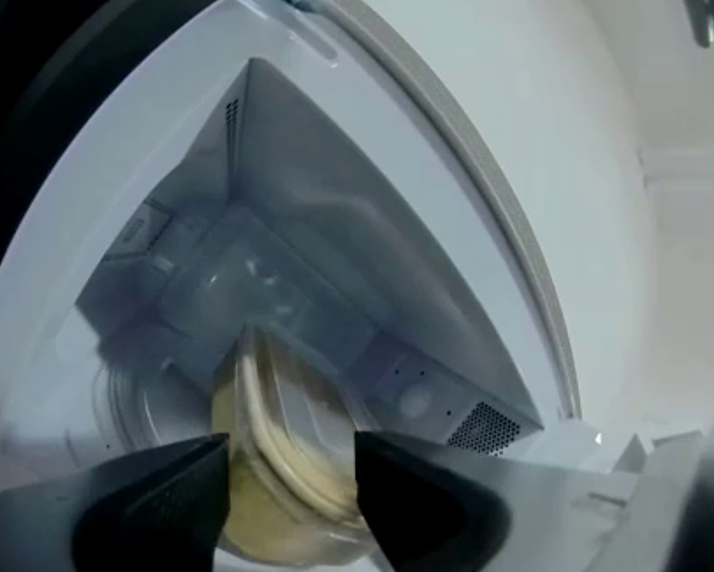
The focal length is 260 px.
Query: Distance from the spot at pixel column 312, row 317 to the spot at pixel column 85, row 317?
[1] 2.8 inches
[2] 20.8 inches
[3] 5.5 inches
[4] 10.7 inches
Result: 4
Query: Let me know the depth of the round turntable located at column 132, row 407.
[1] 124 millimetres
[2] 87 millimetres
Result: 1
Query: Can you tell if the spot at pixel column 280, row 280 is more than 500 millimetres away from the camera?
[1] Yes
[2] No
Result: 2
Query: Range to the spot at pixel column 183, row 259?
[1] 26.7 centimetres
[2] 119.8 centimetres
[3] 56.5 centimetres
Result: 1
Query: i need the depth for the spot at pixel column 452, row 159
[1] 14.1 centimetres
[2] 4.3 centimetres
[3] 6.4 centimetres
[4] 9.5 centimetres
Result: 4
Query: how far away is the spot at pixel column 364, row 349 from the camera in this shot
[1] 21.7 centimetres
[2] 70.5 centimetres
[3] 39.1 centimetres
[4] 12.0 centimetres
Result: 3
